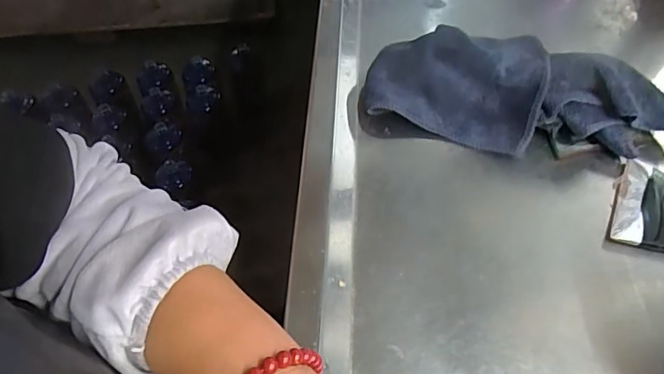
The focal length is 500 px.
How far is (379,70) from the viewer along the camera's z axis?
0.457 m

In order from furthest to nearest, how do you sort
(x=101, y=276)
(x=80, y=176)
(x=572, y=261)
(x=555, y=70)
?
1. (x=555, y=70)
2. (x=572, y=261)
3. (x=80, y=176)
4. (x=101, y=276)

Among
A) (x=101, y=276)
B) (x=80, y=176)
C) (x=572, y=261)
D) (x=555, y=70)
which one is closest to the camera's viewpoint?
(x=101, y=276)

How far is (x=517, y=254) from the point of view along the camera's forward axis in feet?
1.216

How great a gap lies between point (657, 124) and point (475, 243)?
0.201 meters

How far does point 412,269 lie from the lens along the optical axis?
35.8 centimetres

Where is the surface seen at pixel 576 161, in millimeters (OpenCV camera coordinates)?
(204, -22, 424)

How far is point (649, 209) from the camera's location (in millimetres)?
387

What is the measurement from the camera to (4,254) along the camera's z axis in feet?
0.755

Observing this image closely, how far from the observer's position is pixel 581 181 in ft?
1.357

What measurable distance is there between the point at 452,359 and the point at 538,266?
3.90 inches

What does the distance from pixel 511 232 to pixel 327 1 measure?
34.5cm

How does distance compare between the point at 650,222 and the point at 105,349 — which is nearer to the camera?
the point at 105,349

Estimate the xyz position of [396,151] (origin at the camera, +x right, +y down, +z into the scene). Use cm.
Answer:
(5.5, -3.0, 42.9)

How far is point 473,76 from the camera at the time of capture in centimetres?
42.9

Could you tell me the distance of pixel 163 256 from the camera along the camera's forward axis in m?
0.263

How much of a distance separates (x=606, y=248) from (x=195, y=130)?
0.863 meters

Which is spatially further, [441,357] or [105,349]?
[441,357]

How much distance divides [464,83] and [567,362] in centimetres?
23.1

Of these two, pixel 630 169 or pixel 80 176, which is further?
pixel 630 169

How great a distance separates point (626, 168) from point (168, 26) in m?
1.467

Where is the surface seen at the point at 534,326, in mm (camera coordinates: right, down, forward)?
(133, 91, 336)

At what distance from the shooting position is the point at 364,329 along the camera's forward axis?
32.6 centimetres
